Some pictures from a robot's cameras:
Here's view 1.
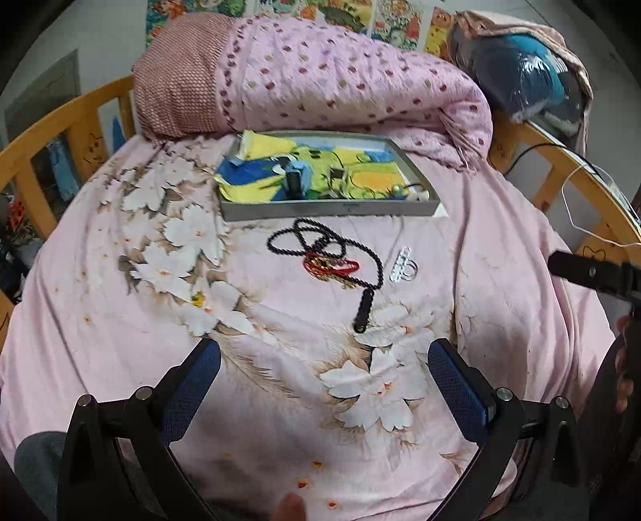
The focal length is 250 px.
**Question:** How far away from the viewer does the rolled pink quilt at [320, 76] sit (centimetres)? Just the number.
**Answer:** 39.6

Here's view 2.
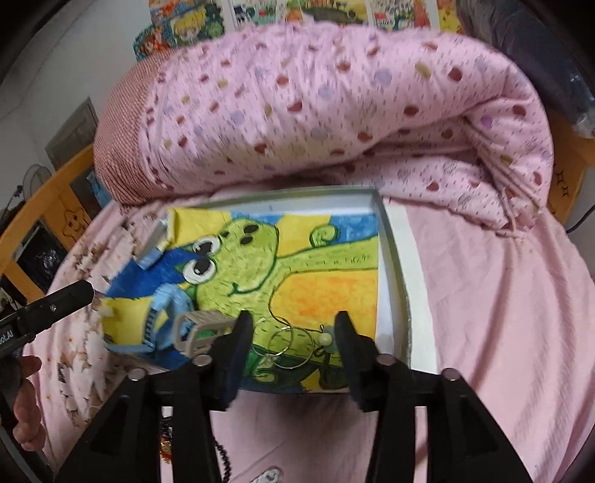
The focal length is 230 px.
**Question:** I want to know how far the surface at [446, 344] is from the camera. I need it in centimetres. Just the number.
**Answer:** 17.0

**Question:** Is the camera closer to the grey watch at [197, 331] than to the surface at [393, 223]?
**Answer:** Yes.

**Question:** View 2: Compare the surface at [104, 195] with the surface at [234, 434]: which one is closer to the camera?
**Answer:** surface at [234, 434]

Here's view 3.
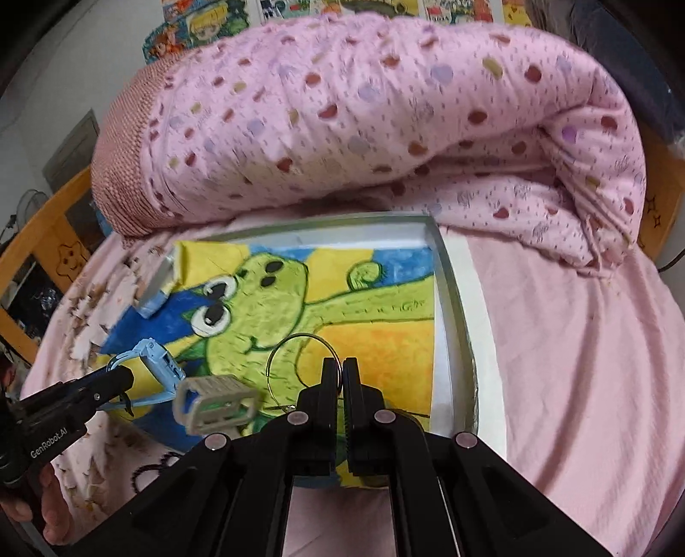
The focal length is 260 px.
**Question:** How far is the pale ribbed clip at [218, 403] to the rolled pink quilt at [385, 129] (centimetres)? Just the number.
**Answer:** 25.5

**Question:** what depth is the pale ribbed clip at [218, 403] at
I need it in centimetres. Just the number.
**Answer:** 15.6

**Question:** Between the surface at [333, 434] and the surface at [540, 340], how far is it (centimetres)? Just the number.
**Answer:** 20.7

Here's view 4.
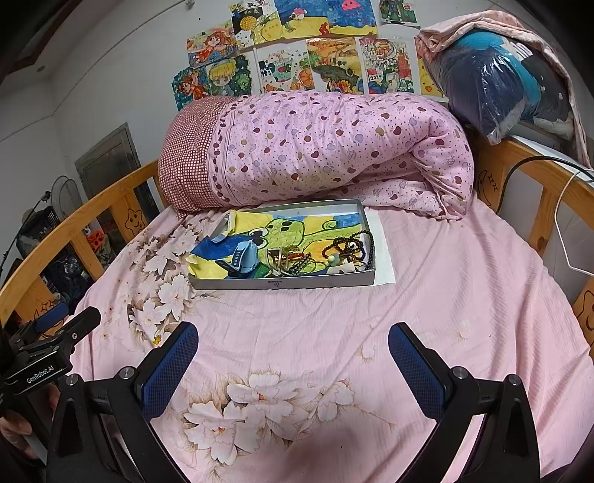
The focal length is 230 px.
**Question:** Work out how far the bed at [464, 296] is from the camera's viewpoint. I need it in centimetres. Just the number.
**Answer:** 27.5

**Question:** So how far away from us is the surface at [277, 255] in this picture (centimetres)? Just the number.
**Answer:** 39.6

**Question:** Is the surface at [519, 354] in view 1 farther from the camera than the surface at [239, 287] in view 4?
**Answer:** No.

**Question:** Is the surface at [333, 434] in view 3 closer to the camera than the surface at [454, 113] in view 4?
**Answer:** Yes.

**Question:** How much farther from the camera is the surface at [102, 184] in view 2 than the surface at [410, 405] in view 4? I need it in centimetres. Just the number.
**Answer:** 20.3

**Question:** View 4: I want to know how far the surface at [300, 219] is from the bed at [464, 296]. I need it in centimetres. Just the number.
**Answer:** 40.2

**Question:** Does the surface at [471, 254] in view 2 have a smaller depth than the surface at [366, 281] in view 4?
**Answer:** Yes.

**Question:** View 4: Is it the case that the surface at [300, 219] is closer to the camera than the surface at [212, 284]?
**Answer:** No.

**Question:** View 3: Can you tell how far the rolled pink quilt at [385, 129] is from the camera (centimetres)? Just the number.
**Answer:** 19.5

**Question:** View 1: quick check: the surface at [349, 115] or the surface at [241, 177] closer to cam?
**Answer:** surface at [241, 177]

